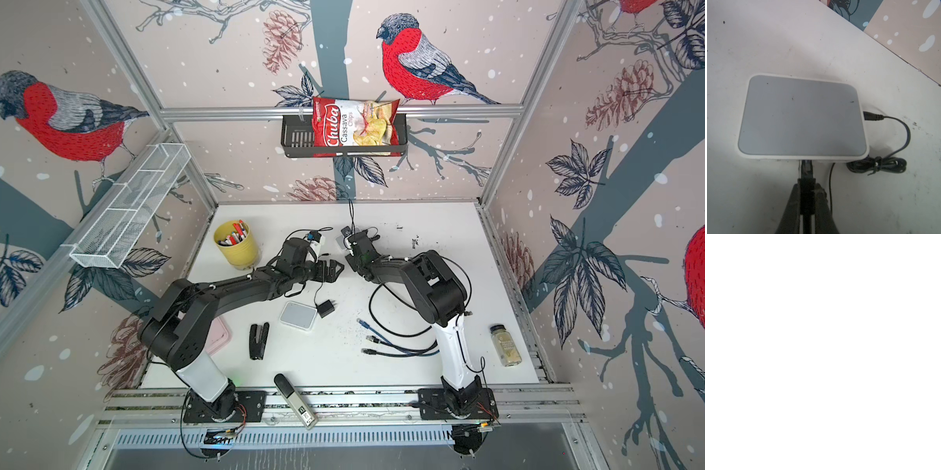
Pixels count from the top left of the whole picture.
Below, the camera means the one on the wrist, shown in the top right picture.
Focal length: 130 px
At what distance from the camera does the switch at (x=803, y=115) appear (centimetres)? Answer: 10.9 centimetres
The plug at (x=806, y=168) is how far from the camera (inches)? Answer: 4.0 inches
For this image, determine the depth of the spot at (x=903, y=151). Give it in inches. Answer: 7.0 inches
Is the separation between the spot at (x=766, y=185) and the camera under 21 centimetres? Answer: Yes
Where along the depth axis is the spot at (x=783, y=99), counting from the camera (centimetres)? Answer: 10.9 centimetres
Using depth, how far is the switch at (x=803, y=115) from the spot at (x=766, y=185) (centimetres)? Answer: 6.1 centimetres
